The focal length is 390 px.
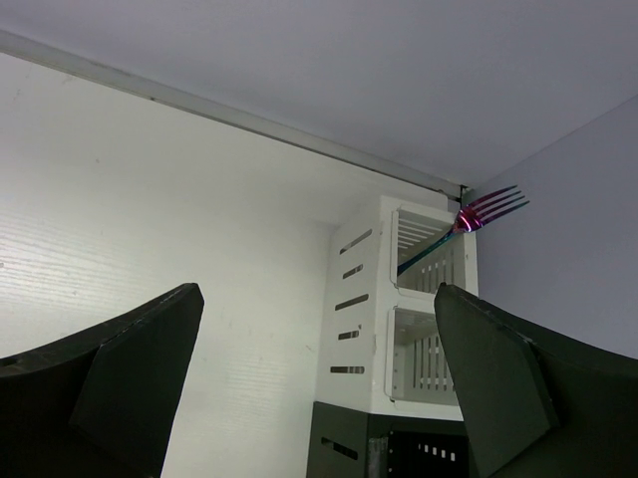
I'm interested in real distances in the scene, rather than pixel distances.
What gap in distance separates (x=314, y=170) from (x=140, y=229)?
0.217 meters

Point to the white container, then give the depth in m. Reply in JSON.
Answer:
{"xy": [399, 309], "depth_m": 0.336}

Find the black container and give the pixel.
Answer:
(399, 450)

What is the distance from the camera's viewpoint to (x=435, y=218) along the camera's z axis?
37.5 cm

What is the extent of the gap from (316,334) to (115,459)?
0.355 metres

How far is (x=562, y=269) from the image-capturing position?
43.1 centimetres

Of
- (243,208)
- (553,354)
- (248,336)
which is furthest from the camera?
(243,208)

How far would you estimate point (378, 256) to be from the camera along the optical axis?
13.50 inches

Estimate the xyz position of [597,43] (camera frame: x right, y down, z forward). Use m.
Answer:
(0.253, -0.174, 0.348)

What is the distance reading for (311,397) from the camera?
41.4 cm

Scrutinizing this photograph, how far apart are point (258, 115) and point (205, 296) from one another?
242mm

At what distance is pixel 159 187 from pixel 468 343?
1.257 ft

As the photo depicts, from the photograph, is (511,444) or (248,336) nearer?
(511,444)

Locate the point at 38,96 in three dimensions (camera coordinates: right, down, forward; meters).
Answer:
(-0.288, -0.147, 0.404)

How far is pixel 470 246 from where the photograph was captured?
378 mm

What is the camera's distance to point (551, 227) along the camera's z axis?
457 mm

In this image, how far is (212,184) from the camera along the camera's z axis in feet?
1.457

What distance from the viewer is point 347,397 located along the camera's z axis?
0.341 metres

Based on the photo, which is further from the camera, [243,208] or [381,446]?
[243,208]

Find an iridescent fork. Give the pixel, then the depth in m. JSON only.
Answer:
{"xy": [483, 211], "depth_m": 0.371}
